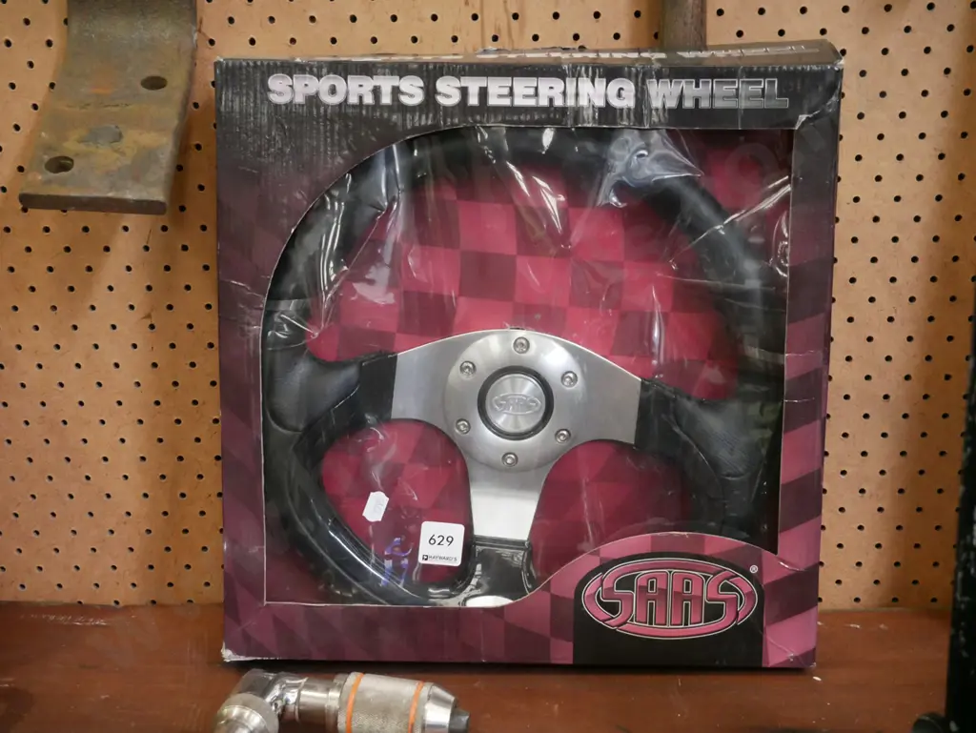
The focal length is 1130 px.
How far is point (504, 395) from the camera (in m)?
0.701
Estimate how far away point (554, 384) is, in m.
0.701
